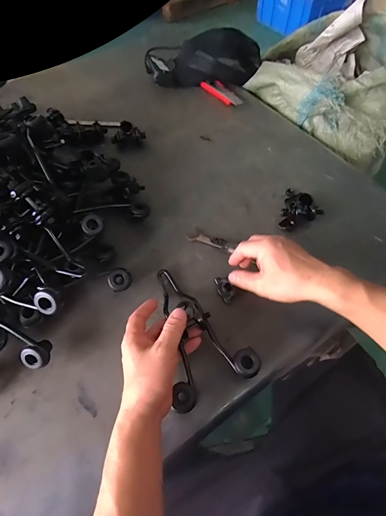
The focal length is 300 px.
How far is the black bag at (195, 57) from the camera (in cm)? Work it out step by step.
Opposite edges: (145, 58), (260, 56)
Physical size ≈ 28.4 cm
Apparent size = sqrt((260 - 145)^2 + (58 - 56)^2) = 115 px
Distance = focal length * physical size / apparent size = 300 * 28.4 / 115 = 74.1 cm
